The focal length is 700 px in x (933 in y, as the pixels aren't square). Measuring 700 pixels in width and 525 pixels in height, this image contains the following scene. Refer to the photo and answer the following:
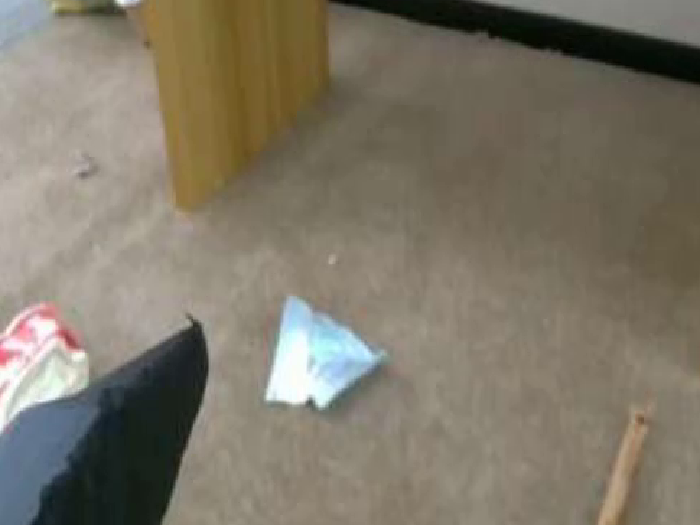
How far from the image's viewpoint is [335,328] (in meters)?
0.743

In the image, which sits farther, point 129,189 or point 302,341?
point 129,189

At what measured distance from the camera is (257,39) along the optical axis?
1.031 meters

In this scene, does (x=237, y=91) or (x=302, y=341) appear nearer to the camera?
(x=302, y=341)

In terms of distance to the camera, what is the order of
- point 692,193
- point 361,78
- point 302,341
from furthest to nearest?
point 361,78
point 692,193
point 302,341

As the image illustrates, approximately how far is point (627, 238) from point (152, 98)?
765mm

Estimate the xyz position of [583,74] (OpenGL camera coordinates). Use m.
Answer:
(0.413, 0.249, -1.221)

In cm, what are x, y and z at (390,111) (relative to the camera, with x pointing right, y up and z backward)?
(6.8, 17.9, -114.4)

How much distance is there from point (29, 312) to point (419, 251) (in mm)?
431

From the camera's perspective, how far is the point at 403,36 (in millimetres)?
1361

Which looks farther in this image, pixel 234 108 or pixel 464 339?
pixel 234 108

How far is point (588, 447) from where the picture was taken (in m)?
0.640

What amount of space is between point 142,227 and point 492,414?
501 millimetres

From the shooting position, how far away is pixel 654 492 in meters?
0.597

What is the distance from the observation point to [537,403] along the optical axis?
26.92 inches

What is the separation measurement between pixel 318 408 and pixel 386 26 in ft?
2.746

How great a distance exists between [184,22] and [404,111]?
38.3 centimetres

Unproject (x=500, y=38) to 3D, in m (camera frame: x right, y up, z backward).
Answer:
(0.287, 0.318, -1.339)

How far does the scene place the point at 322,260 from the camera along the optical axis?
34.31 inches

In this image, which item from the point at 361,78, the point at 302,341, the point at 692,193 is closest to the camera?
the point at 302,341

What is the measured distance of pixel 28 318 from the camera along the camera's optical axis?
74.2cm

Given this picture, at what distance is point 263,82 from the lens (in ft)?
3.472

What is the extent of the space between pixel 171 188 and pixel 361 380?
41.3 centimetres
